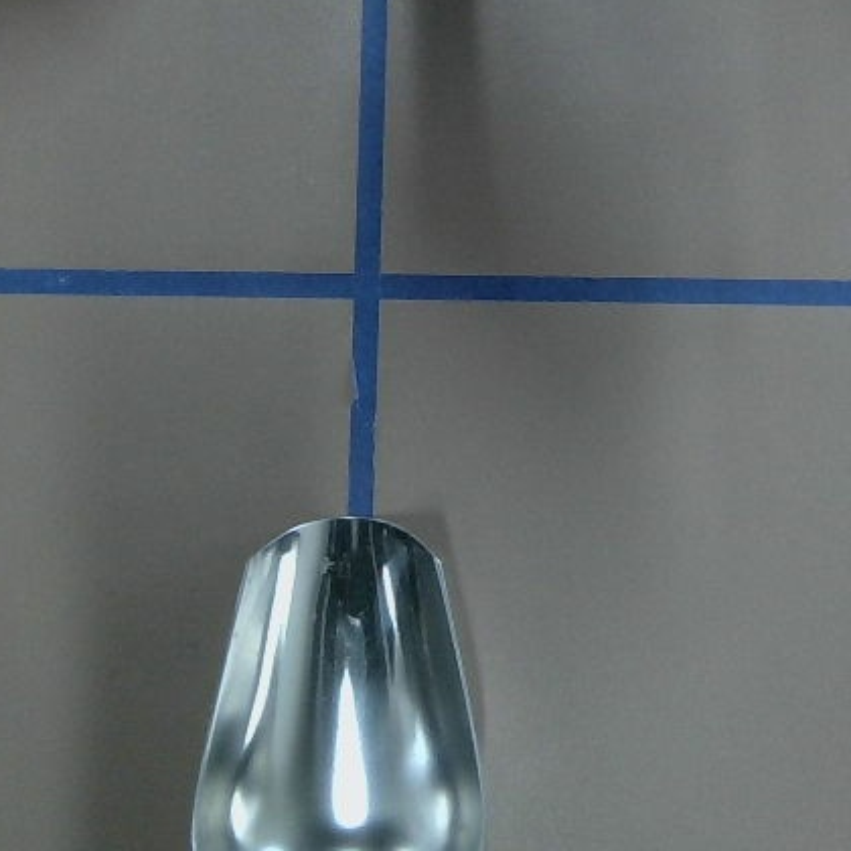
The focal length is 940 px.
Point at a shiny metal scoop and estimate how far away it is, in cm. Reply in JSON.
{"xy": [343, 738], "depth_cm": 32.6}
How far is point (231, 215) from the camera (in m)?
0.368
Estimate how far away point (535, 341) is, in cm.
36.5
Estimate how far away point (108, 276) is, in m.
0.365
